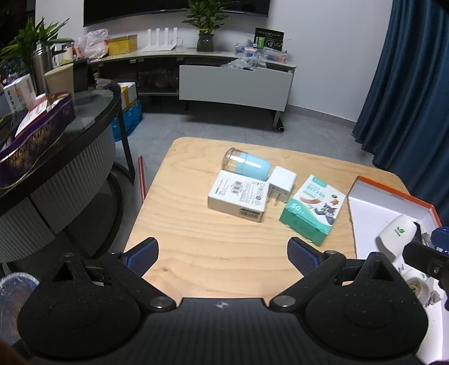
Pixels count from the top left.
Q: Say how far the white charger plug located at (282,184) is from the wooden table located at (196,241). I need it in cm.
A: 15.0
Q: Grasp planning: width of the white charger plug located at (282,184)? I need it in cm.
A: 4.0
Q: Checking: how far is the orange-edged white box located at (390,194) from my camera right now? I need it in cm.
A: 29.7
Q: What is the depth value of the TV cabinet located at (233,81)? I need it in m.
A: 0.988
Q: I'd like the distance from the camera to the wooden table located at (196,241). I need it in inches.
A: 9.9
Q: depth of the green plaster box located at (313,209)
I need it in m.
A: 0.264
